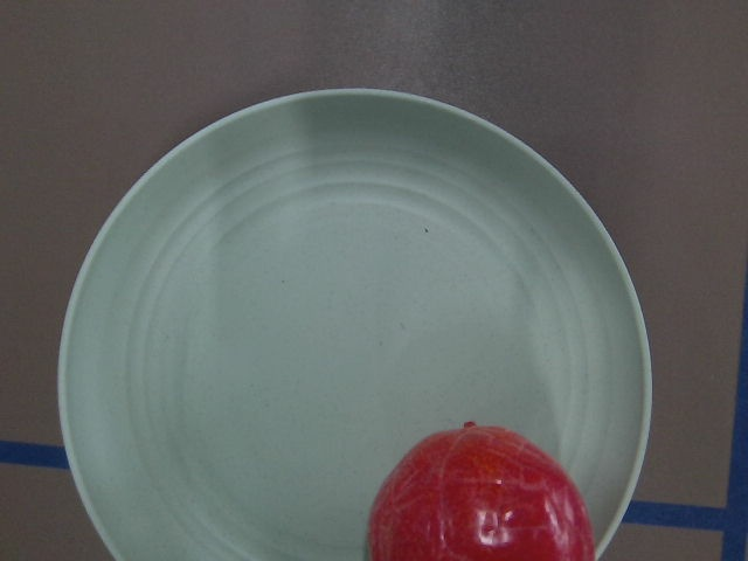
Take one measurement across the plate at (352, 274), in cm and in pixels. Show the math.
Real size ~ 22.6 cm
Opposite edges: (64, 325), (643, 325)
Apparent size = 643 - 64 = 579 px
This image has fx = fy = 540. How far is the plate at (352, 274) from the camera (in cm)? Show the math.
Distance = focal length * real size / apparent size = 540 * 22.6 / 579 = 21.1 cm
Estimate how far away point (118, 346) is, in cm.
22.3
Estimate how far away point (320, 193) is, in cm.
23.2
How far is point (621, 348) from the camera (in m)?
0.21
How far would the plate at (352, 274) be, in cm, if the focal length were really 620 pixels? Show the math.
Distance = focal length * real size / apparent size = 620 * 22.6 / 579 = 24.2 cm
